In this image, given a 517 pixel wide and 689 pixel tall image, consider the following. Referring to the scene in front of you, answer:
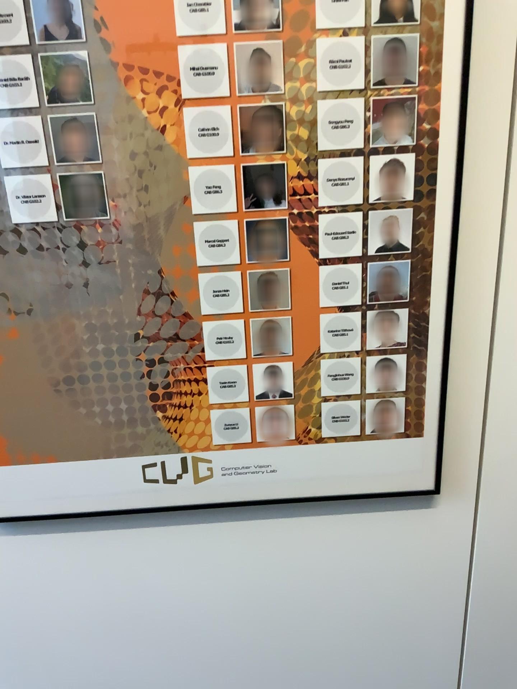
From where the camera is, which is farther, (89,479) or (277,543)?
(277,543)

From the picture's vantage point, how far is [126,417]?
109 centimetres

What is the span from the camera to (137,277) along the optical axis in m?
1.00

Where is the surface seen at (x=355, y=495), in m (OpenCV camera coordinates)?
(0.20, 0.32, 1.17)

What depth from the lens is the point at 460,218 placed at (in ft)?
3.30

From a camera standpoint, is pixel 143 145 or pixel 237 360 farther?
pixel 237 360

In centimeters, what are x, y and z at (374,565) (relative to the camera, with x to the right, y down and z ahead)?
(25, 50, 125)

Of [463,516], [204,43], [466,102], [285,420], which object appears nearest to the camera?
[204,43]

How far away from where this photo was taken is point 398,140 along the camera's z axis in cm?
94

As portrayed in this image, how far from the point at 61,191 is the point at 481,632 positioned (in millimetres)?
1300

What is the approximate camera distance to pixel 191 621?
1279mm

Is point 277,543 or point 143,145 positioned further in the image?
point 277,543

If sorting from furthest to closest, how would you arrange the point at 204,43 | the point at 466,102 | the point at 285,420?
the point at 285,420, the point at 466,102, the point at 204,43

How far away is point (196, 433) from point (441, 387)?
0.48 meters

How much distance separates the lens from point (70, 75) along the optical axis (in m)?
0.89

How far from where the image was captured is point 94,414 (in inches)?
42.6

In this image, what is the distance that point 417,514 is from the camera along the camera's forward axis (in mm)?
1207

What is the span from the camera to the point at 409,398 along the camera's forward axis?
1098 mm

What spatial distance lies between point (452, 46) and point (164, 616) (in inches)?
49.1

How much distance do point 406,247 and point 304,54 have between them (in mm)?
359

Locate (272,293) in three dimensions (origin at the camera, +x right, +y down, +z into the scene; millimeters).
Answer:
(26, -77, 1017)

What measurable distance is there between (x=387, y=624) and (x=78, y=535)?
28.3 inches

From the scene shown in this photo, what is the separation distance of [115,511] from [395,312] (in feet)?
2.24
